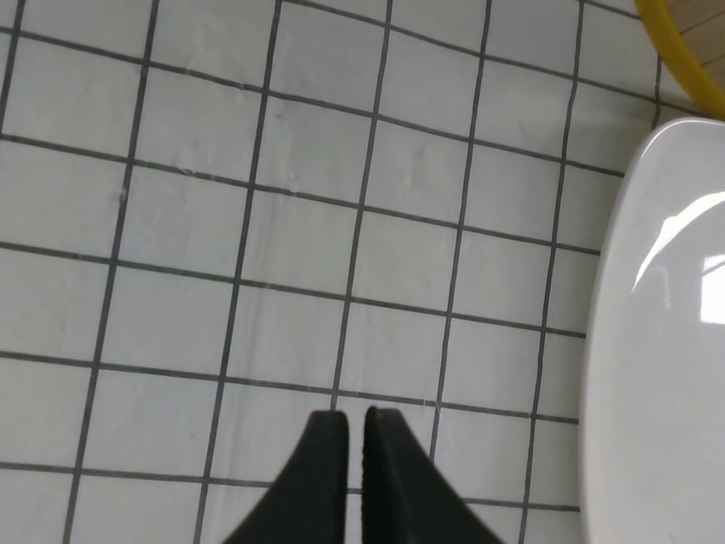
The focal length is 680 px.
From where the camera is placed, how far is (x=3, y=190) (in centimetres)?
25.3

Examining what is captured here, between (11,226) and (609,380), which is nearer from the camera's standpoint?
(11,226)

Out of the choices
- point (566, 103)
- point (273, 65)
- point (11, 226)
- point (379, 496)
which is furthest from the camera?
point (566, 103)

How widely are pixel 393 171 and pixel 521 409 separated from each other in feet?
0.406

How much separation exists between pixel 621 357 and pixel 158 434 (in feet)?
0.666

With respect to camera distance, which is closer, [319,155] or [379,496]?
[379,496]

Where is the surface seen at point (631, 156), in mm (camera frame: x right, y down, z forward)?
(131, -56, 343)

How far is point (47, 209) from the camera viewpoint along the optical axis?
258 mm

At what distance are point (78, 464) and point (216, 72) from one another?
16.6cm

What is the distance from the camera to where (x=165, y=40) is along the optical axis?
0.907ft

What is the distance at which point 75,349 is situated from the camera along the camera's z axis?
0.258 meters

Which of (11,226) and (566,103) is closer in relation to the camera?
(11,226)

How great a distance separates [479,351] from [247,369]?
106 mm

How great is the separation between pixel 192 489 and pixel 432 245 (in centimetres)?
14.5

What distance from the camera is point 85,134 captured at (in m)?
0.264

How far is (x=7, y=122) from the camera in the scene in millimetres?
256

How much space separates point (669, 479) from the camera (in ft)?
1.035

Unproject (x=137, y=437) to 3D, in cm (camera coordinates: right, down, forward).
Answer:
(-8.9, 6.5, 26.4)

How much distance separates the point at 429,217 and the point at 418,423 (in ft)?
0.300

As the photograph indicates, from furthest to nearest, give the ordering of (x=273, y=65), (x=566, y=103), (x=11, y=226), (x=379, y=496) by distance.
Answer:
(x=566, y=103), (x=273, y=65), (x=11, y=226), (x=379, y=496)

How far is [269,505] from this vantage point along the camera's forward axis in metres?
0.082

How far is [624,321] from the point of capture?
0.313m

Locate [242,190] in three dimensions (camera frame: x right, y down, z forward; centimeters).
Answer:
(-5.0, -3.4, 28.2)
